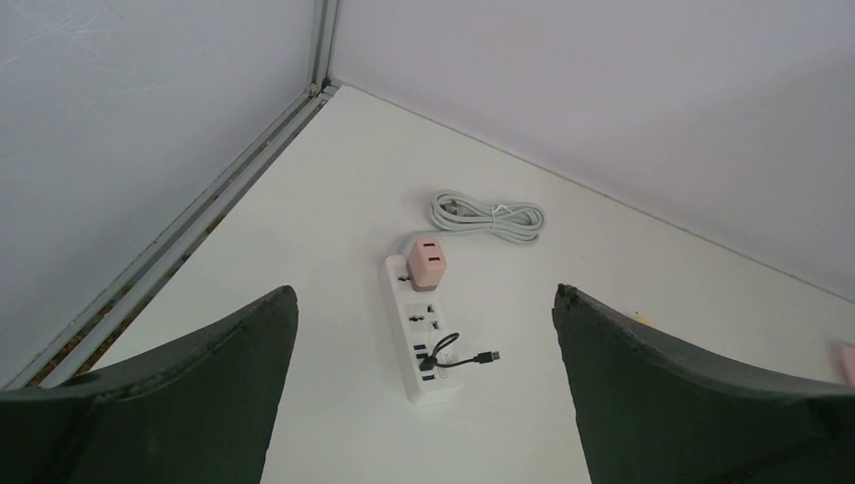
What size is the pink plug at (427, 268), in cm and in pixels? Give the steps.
Physical size: about 5.5 cm
Opposite edges: (419, 239), (433, 289)
Apparent size = sqrt((433 - 419)^2 + (289 - 239)^2) = 52 px
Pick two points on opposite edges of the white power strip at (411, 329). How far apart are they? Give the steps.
Physical size: about 5.7 cm
Opposite edges: (392, 334), (446, 322)
Apparent size = sqrt((446 - 392)^2 + (334 - 322)^2) = 55 px
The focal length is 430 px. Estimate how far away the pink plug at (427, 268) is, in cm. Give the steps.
Depth = focal length * physical size / apparent size = 430 * 5.5 / 52 = 45.5 cm
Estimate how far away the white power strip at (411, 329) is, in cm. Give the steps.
Depth = focal length * physical size / apparent size = 430 * 5.7 / 55 = 44.6 cm
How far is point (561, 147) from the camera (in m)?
0.742
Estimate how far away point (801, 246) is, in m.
0.759
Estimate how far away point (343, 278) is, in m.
0.481
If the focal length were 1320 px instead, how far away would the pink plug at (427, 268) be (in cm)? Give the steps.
Depth = focal length * physical size / apparent size = 1320 * 5.5 / 52 = 139.6 cm
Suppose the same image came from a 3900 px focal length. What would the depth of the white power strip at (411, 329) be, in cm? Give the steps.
Depth = focal length * physical size / apparent size = 3900 * 5.7 / 55 = 404.2 cm
